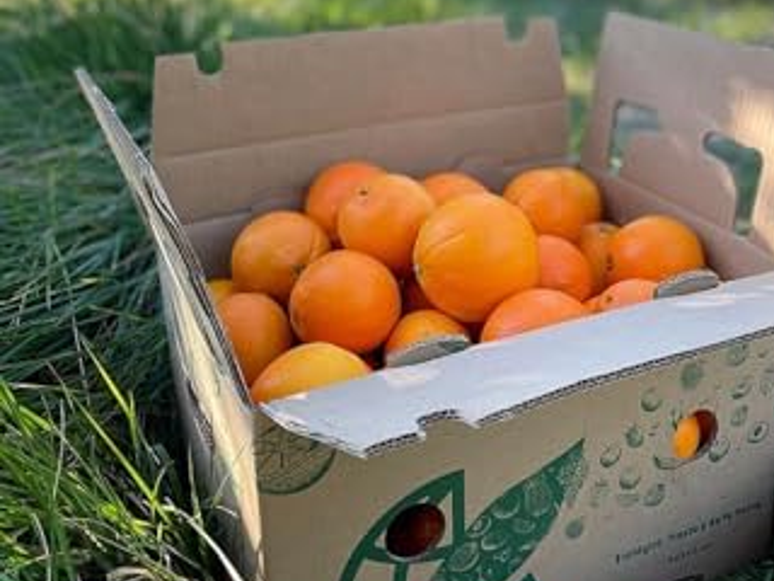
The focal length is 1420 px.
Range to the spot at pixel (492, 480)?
Approx. 79.3cm.
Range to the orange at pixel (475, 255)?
Approx. 93.5cm.
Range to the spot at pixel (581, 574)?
Approx. 84.9cm.
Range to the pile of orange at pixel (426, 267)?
Approx. 95.6cm.
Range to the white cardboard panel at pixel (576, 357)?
Approx. 74.4cm.
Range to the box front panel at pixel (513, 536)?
Approx. 81.3cm.
